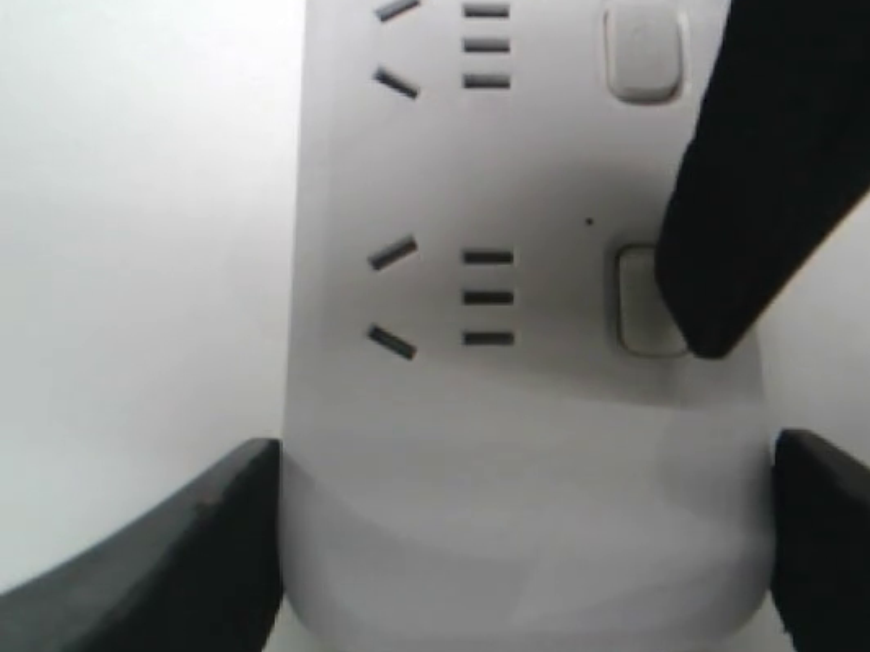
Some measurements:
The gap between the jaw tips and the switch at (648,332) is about 1.4 inches.
